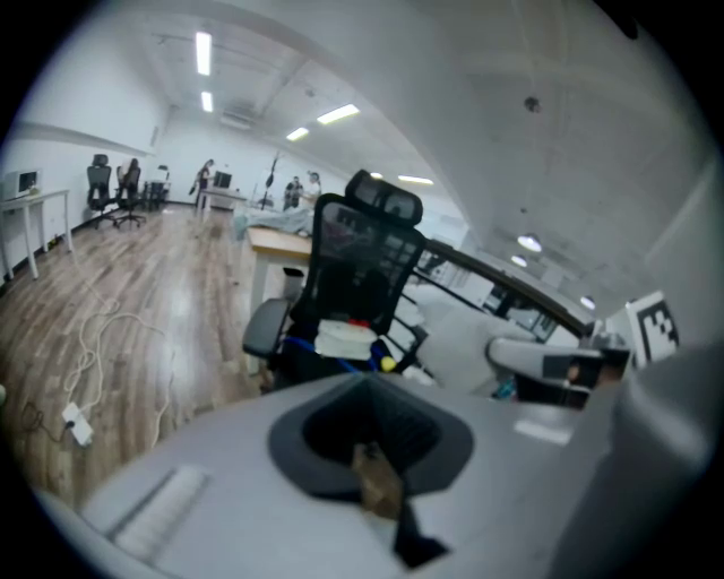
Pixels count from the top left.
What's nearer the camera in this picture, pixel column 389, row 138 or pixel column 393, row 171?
From the camera's viewpoint, the closer of pixel column 389, row 138 and pixel column 393, row 171 is pixel column 389, row 138.
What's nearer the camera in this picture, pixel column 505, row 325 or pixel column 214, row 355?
From the camera's viewpoint, the closer of pixel column 505, row 325 and pixel column 214, row 355 is pixel column 505, row 325.
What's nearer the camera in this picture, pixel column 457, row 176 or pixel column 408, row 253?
From the camera's viewpoint, the closer of pixel column 457, row 176 and pixel column 408, row 253 is pixel column 408, row 253.
